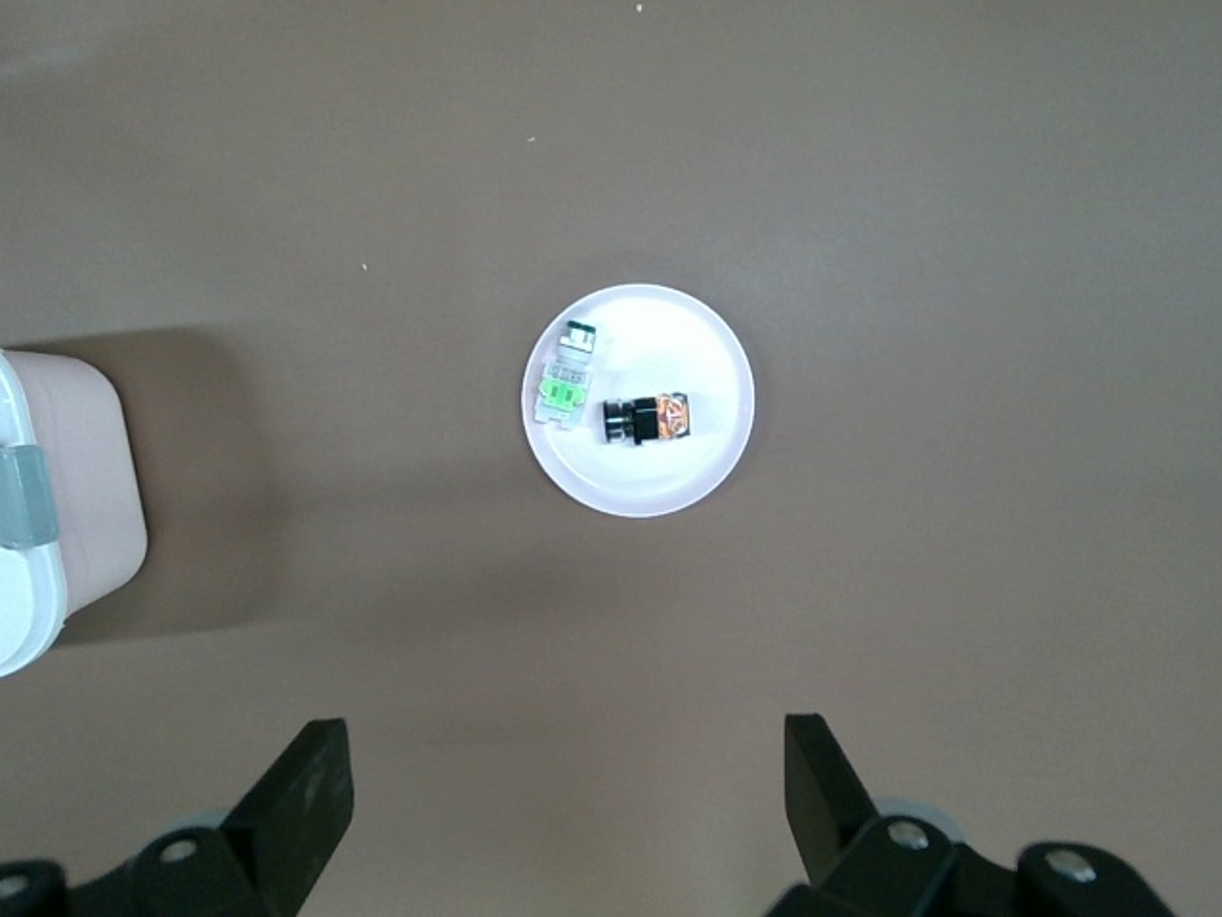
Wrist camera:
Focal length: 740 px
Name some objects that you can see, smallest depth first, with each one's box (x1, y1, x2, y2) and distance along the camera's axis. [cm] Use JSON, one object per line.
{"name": "white plastic container", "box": [0, 352, 147, 676], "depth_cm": 51.4}
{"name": "white round plate", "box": [521, 285, 754, 518], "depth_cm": 59.2}

